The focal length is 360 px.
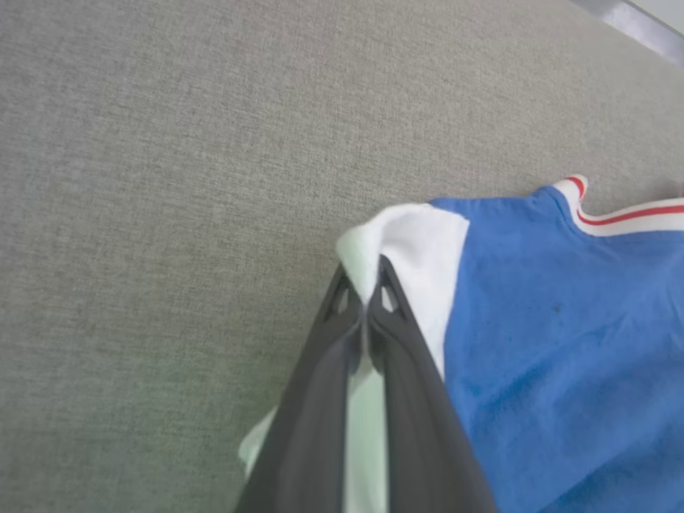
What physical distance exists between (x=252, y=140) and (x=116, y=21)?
2.91 inches

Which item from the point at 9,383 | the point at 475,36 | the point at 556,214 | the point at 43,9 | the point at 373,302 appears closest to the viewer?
the point at 373,302

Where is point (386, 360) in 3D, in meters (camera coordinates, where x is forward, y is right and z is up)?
(0.074, 0.009, -0.021)

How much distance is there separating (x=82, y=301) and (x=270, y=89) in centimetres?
11.1

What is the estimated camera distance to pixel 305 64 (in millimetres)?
164

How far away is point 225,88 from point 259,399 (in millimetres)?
127

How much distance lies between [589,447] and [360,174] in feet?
0.48

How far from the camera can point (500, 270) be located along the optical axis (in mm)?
163

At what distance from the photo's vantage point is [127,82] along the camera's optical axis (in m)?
0.14

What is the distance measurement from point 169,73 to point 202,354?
0.371ft

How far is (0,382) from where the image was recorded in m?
0.11

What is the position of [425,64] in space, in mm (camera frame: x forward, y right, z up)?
(187, 45, 104)

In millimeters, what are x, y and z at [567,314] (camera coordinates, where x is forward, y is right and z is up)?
(159, 102, -26)

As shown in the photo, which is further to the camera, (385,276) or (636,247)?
(636,247)

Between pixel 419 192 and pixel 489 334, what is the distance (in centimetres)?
7.1

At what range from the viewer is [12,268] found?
11.7 centimetres

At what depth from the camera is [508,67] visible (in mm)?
210

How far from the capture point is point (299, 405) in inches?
2.48

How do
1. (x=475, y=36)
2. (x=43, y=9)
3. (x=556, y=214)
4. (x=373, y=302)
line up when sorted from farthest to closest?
(x=475, y=36)
(x=556, y=214)
(x=43, y=9)
(x=373, y=302)

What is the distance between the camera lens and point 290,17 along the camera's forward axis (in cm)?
16.7

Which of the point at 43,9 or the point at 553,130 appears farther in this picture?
the point at 553,130

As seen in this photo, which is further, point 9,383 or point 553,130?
point 553,130

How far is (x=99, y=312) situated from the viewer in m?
0.12
